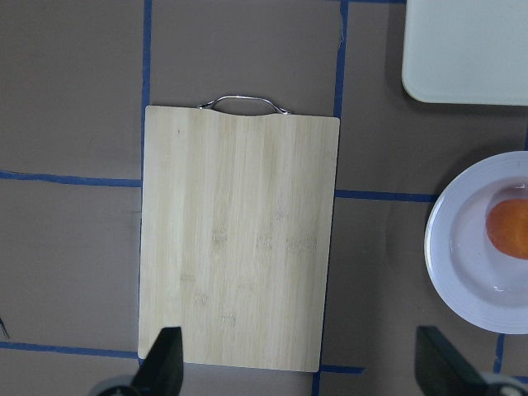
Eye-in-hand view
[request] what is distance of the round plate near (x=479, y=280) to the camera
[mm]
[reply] Close to 485 millimetres.
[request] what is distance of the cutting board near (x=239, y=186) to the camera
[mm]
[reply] Close to 487 millimetres.
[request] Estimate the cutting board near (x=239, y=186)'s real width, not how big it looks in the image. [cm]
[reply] My estimate is 24.3 centimetres.
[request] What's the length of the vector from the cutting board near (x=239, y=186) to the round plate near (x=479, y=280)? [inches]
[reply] About 12.9 inches, straight-line.
